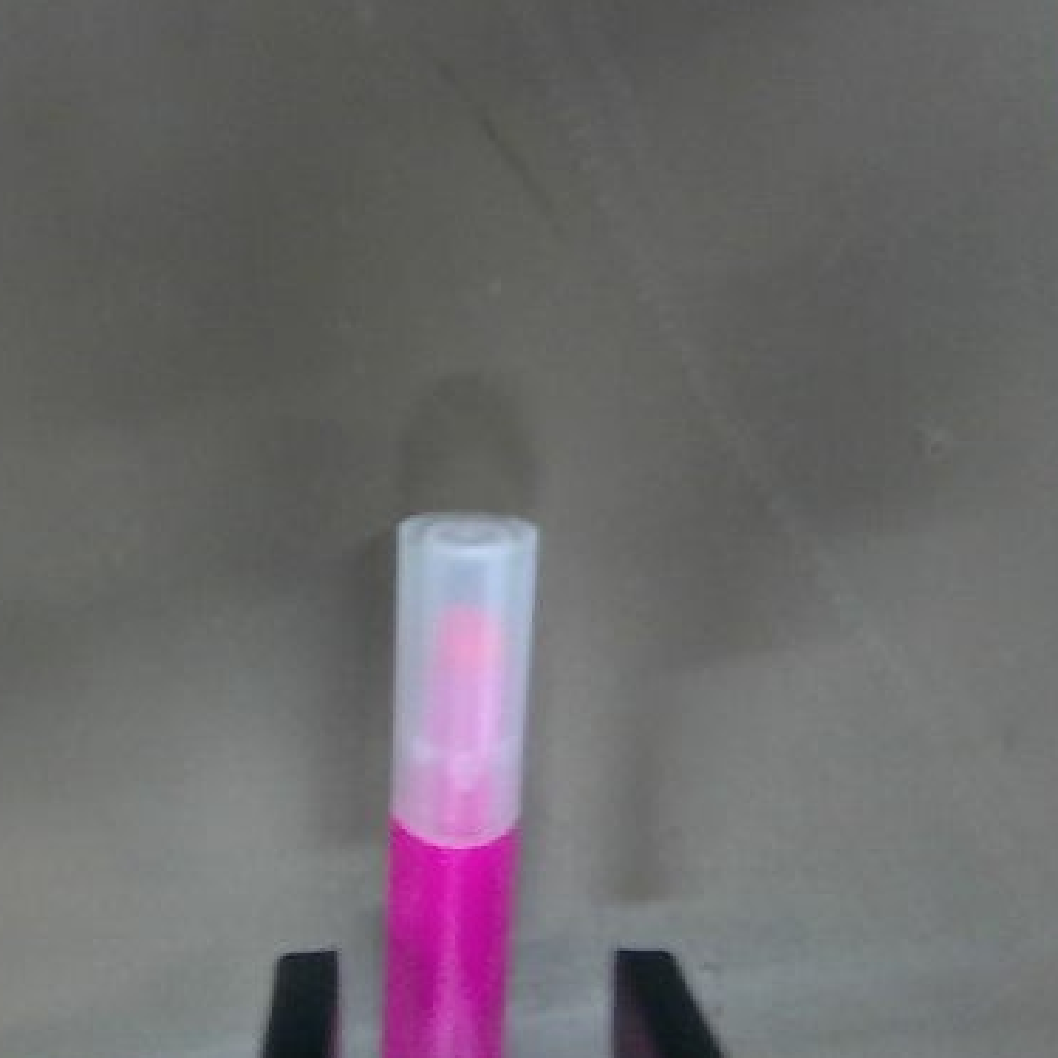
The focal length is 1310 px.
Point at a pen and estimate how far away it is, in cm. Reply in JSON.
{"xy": [456, 869], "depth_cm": 15.7}
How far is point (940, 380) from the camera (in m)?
0.144
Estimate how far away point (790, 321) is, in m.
0.144
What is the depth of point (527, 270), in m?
0.145
